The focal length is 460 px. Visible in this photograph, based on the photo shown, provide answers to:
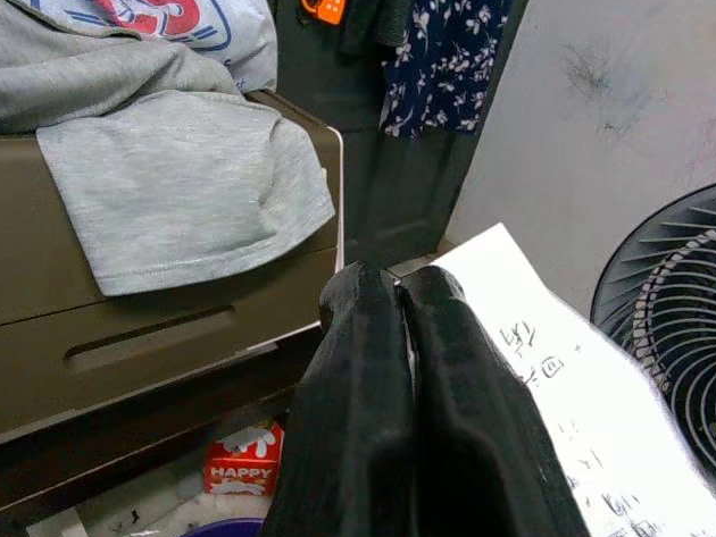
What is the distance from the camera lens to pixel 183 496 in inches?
31.75

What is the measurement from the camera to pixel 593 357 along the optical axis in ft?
0.353

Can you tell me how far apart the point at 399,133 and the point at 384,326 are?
3.241 ft

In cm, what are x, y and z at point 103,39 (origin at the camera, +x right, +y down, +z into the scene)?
(-17.8, -16.1, 32.0)

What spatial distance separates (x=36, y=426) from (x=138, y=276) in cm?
14.6

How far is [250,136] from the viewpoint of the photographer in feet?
1.132

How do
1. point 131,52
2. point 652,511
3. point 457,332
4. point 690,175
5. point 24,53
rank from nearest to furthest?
point 457,332 → point 652,511 → point 24,53 → point 131,52 → point 690,175

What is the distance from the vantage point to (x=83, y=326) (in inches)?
12.95

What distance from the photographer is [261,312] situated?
1.377ft

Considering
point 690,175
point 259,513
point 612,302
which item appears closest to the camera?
point 612,302

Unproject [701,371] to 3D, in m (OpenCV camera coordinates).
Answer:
(0.286, 0.086, 0.384)

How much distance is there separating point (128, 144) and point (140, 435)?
0.281m

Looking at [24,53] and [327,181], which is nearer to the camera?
[24,53]

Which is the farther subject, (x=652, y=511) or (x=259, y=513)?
(x=259, y=513)

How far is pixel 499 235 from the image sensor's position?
0.125m

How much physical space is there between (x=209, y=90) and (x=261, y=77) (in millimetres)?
130

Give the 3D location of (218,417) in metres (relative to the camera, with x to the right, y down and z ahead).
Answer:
(-0.146, 0.156, 0.479)

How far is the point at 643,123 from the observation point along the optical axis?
1142 millimetres

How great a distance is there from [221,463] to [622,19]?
1.332 m

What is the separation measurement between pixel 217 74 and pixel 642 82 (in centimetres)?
113.7

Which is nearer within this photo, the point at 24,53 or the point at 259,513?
the point at 24,53

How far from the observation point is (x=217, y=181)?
329mm

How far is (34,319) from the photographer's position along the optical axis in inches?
12.19
